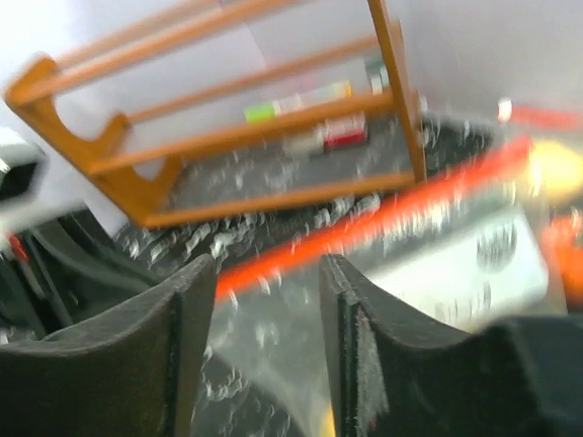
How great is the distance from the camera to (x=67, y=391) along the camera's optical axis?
0.05 metres

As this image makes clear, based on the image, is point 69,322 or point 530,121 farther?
point 530,121

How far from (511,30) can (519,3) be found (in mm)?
31

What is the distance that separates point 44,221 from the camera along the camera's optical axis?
28.9 centimetres

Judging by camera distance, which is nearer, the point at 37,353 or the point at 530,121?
the point at 37,353

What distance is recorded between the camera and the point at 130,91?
2.380ft

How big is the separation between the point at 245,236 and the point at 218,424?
268 mm

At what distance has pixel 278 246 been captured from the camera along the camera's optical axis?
574 millimetres

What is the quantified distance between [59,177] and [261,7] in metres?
0.52

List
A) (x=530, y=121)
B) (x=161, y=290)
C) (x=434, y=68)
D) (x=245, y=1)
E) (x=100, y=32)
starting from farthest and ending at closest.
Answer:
(x=100, y=32), (x=434, y=68), (x=530, y=121), (x=245, y=1), (x=161, y=290)

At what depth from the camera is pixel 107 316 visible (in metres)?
0.09

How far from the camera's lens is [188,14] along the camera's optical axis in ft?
1.55

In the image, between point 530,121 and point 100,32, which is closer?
point 530,121

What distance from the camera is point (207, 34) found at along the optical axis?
0.40m

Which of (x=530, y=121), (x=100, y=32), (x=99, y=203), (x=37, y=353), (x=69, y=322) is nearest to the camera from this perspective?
(x=37, y=353)

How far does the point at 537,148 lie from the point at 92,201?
0.72m

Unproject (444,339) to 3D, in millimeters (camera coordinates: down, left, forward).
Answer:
(21, -26, 68)

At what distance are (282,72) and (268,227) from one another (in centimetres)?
22.8

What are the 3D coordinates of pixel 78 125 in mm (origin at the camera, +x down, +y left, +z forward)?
(-163, 374, 691)

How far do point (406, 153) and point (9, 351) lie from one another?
1.950 feet

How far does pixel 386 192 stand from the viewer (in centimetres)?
55.0

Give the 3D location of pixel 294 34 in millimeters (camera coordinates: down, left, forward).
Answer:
(-351, -5, 756)

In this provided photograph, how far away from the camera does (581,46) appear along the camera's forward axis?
1.362 feet
